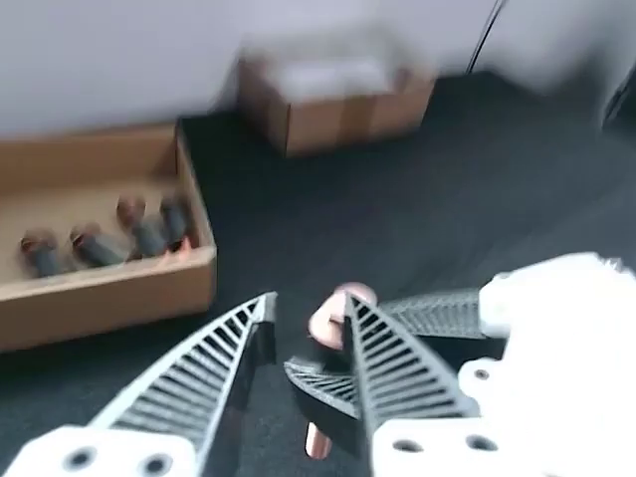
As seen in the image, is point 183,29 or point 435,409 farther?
point 183,29

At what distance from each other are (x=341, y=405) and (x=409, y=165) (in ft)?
1.20

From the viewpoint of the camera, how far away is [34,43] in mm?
374

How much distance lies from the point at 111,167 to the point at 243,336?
12.13 inches

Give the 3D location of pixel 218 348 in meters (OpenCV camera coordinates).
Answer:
(-0.022, 0.024, 0.101)

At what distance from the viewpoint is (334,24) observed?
54.2cm

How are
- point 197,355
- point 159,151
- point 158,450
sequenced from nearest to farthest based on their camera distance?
point 158,450
point 197,355
point 159,151

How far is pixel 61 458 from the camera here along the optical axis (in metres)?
0.07

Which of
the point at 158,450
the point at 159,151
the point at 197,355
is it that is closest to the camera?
the point at 158,450

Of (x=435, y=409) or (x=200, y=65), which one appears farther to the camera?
(x=200, y=65)

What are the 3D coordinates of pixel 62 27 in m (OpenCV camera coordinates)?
(-0.218, -0.179, 0.378)

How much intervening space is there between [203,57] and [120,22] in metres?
0.09

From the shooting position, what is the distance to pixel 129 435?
0.246 feet

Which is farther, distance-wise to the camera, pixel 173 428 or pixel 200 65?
pixel 200 65

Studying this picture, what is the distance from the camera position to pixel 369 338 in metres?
0.10

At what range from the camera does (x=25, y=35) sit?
0.37 meters

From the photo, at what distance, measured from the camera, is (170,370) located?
9.2 cm

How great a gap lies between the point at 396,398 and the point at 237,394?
35mm

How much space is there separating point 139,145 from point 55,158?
6.2cm

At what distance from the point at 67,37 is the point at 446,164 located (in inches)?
14.54

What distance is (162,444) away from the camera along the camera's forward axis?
74mm

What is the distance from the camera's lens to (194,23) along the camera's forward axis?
44.5cm

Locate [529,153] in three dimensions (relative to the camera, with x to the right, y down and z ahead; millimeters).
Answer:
(231, -93, 501)
